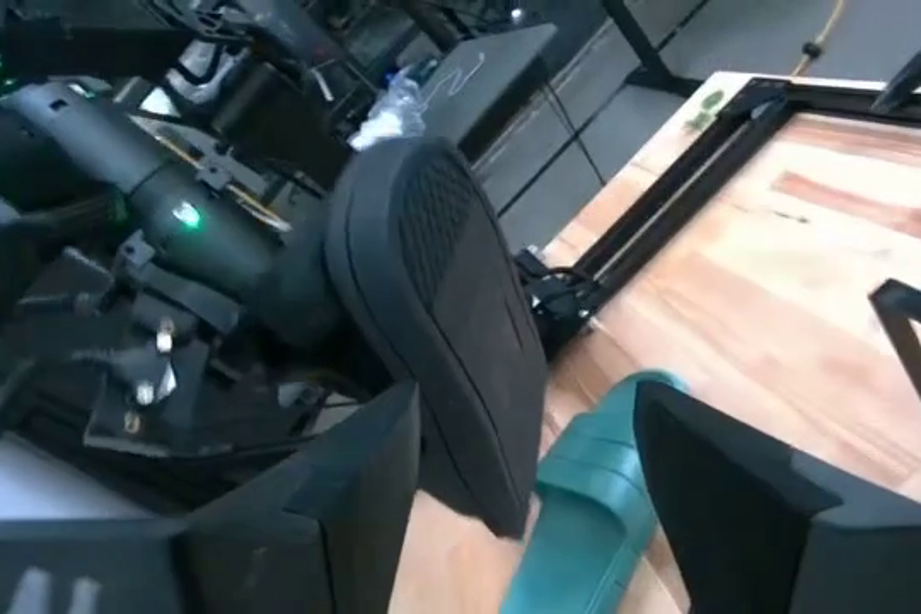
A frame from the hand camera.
[request] If the items were listed from top to bottom as they appear in the image, would the teal slide at (597, 517) come after the black slide at (420, 263)?
(1) no (2) yes
[reply] (2)
[request] If the camera's far clipping plane were pulled steadily inward, which of the teal slide at (597, 517) or the black slide at (420, 263) would get clipped first?
(1) the teal slide (2) the black slide
[reply] (1)
[request] If the picture were rotated 270 degrees clockwise, would the black slide at (420, 263) appear below or above the teal slide at (597, 517)?
(1) below (2) above
[reply] (1)
[request] In image terms, which way, right or left, should the gripper shift to go from the teal slide at (597, 517) over to the black slide at (420, 263)?
(1) right (2) left
[reply] (2)
